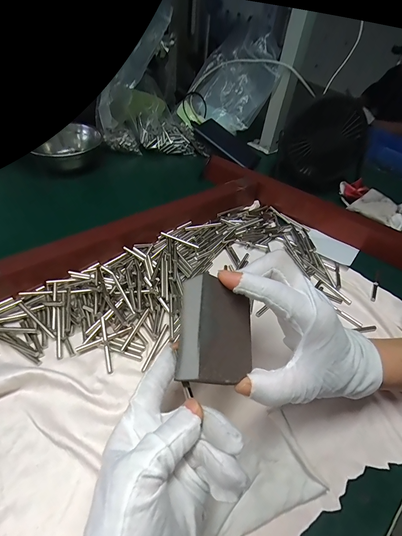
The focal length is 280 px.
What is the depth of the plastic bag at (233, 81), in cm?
54.3
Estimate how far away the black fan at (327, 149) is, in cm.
48.1
